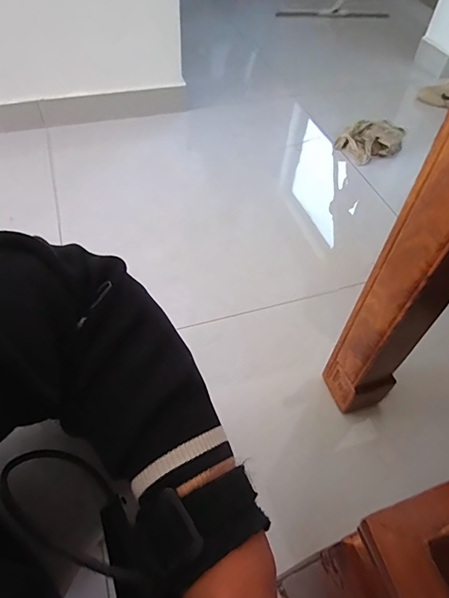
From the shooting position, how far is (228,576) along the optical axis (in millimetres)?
202

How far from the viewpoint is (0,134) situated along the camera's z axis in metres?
1.214

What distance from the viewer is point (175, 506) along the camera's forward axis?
211 millimetres

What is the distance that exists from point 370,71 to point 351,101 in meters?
0.152

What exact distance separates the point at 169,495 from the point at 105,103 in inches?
50.26

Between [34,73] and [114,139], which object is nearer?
[34,73]

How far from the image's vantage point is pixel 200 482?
217 millimetres

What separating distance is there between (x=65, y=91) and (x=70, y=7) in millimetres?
287

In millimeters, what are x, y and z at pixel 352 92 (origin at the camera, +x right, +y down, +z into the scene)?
(648, -1042, 2079)

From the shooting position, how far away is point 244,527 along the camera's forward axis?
214 millimetres

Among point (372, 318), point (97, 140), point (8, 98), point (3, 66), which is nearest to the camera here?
point (372, 318)

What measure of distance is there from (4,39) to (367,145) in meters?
0.945

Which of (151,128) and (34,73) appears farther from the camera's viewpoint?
(151,128)

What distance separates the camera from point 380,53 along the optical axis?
1.971m

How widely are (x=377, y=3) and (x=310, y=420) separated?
2.000 meters

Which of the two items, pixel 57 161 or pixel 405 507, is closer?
pixel 405 507

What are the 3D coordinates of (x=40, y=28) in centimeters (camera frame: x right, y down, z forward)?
(-40.5, -59.6, 90.7)

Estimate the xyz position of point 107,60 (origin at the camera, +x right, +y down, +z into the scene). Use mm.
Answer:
(-315, -642, 1108)

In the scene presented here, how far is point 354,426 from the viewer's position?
0.701 metres

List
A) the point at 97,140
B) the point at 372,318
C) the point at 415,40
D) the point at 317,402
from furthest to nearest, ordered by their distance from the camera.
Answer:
the point at 415,40 > the point at 97,140 > the point at 317,402 > the point at 372,318

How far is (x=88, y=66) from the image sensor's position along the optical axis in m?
1.099

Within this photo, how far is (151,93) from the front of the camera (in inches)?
49.64

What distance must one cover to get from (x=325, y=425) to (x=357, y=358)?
155 millimetres
